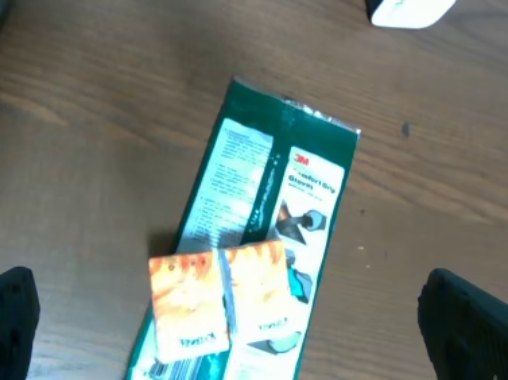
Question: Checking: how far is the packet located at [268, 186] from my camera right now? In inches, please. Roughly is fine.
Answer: It's roughly 16 inches from the lens.

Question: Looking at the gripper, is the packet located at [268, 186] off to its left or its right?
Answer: right

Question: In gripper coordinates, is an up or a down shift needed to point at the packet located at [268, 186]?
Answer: Move down.

